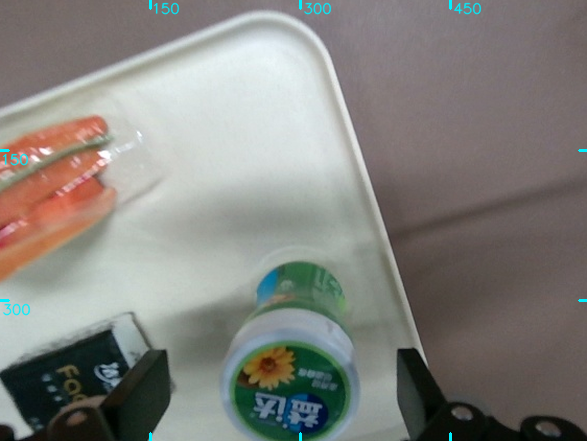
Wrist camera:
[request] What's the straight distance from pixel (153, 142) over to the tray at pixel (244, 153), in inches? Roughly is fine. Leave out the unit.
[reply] 2
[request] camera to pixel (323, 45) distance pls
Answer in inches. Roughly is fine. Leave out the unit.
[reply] 8
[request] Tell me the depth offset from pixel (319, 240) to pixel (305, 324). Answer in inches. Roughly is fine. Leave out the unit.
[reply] -3
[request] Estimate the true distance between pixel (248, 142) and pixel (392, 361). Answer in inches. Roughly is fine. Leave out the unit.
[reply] 6
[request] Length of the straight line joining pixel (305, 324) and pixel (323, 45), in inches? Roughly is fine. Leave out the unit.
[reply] 5
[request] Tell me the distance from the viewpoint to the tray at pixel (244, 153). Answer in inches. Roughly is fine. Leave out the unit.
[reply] 8
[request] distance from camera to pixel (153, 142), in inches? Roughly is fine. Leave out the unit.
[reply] 9
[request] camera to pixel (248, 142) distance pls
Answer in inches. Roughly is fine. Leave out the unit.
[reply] 8
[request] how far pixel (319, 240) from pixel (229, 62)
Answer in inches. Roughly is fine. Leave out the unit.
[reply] 4
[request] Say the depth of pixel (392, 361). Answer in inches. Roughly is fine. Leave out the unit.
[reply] 9
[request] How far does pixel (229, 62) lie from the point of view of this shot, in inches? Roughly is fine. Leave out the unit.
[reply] 8
